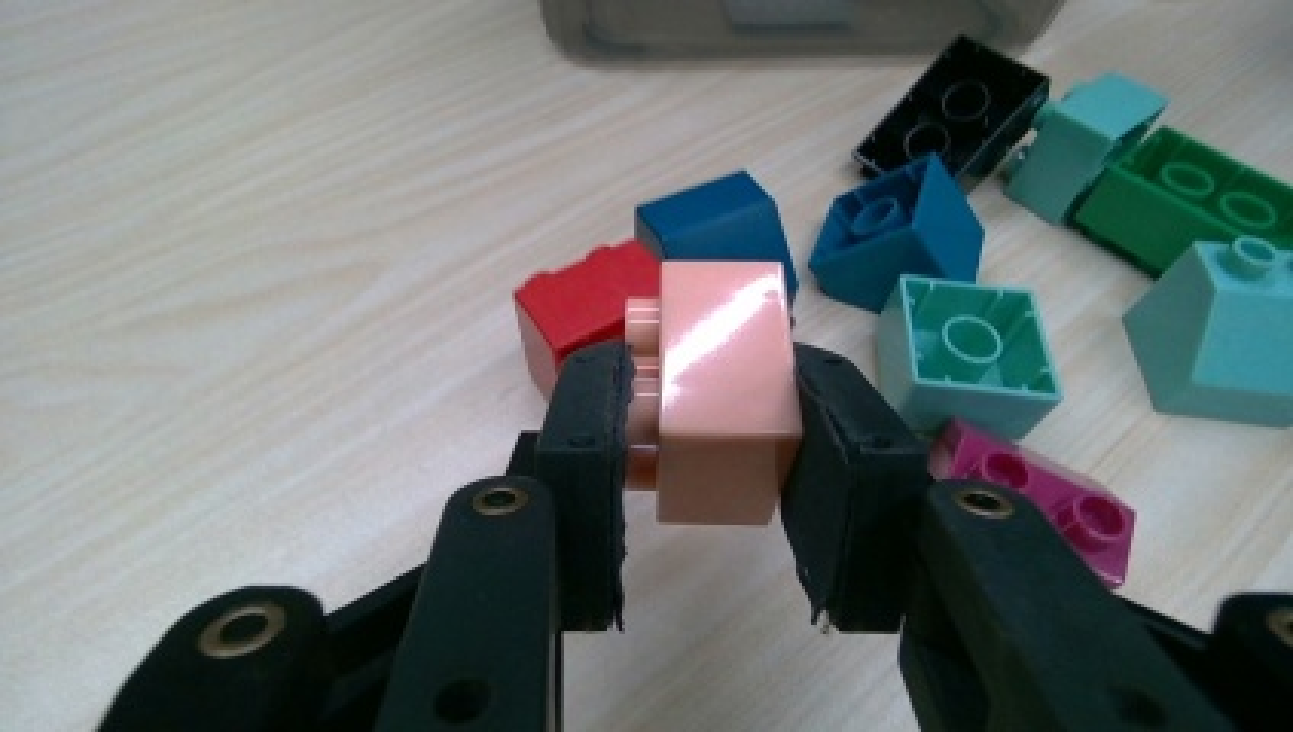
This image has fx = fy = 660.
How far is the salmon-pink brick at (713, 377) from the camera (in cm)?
10.2
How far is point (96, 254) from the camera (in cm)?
19.0
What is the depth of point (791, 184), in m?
0.21
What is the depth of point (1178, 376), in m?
0.16
